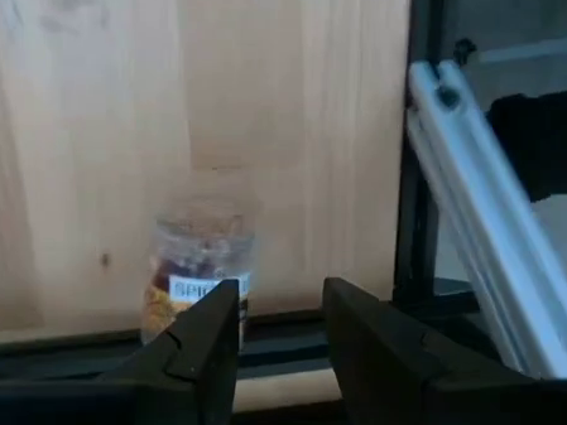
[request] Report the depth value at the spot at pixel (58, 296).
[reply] That's 17.7 centimetres.
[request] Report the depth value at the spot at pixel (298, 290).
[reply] That's 20.1 centimetres.
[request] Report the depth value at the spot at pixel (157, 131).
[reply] That's 16.7 centimetres.
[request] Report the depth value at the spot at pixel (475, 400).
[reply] That's 4.9 centimetres.
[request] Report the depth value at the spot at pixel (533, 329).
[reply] That's 13.4 centimetres.
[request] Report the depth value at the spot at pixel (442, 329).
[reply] That's 18.4 centimetres.
